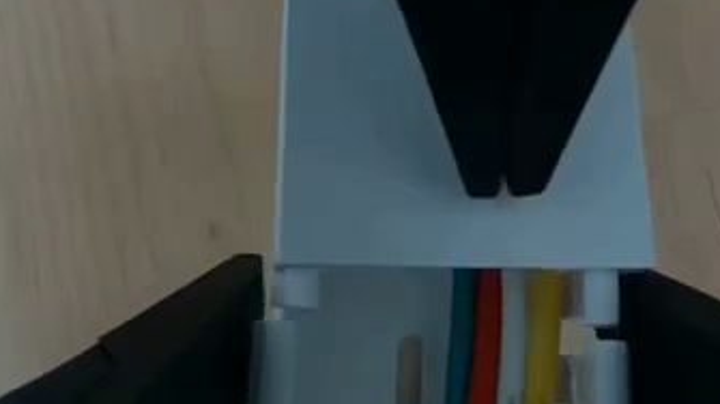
Straight-line distance, pixel [149, 291] to pixel [44, 153], in centimeters? Roughly is fine. -> 4 centimetres.
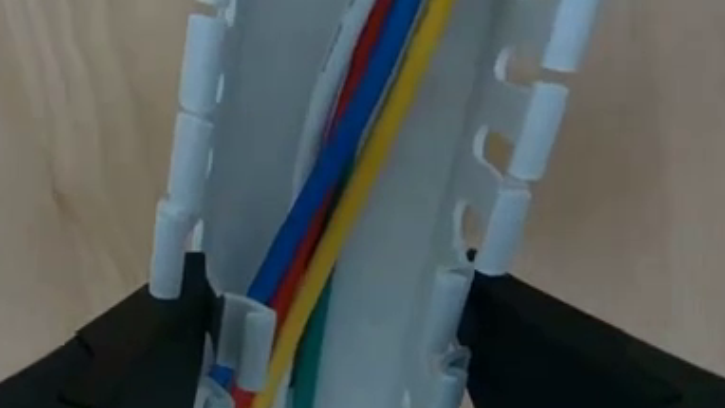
Straight-line distance, pixel [71, 350] to pixel [617, 226], in centimeters? Roughly is fine. -> 11 centimetres.
